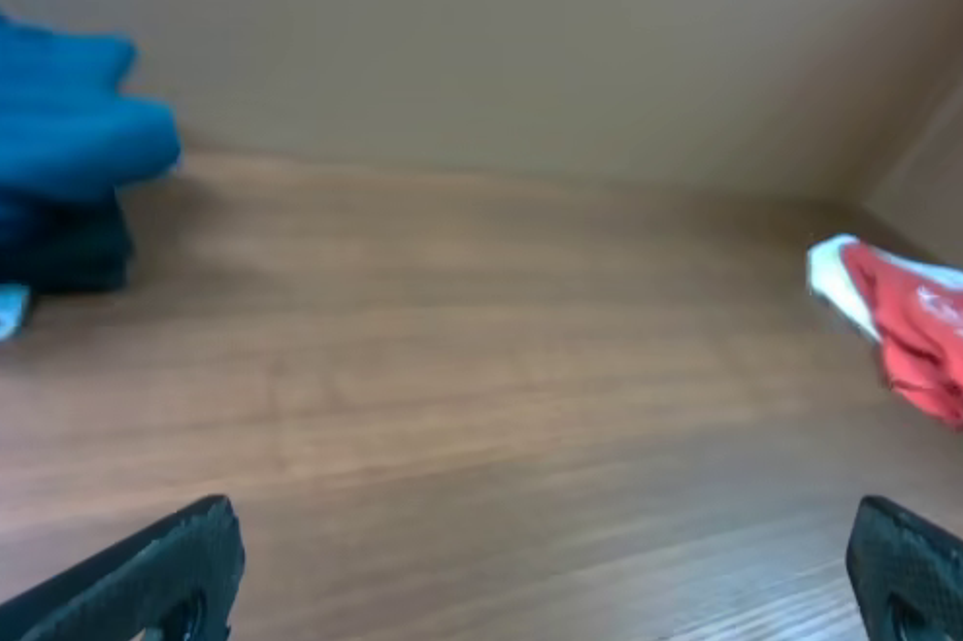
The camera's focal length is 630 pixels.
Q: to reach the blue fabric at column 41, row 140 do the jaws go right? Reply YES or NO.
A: NO
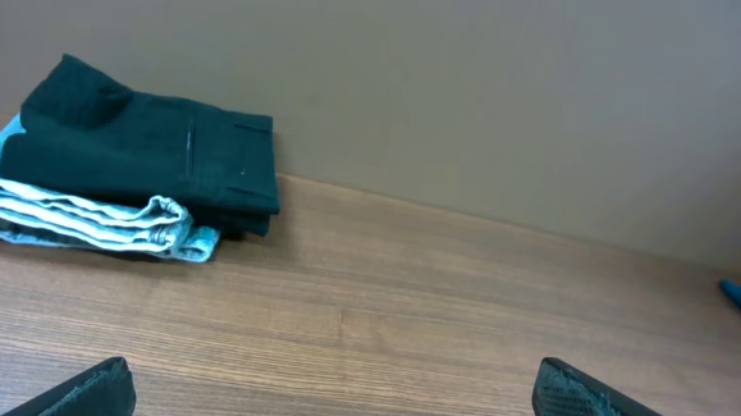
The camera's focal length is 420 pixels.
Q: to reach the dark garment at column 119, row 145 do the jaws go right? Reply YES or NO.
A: NO
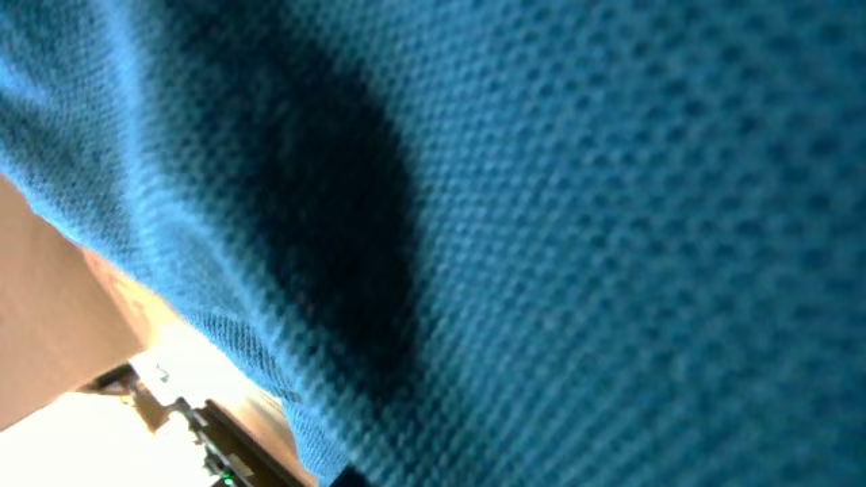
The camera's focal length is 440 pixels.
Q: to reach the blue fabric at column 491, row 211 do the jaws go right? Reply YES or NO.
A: YES
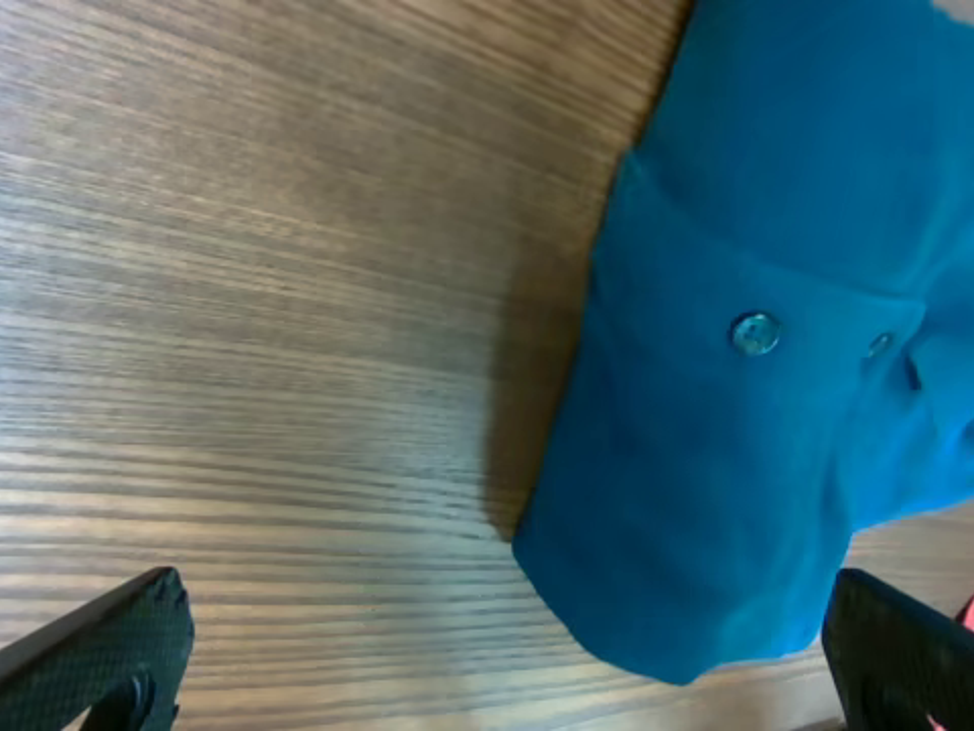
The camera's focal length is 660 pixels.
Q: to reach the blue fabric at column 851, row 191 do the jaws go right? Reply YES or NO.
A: YES
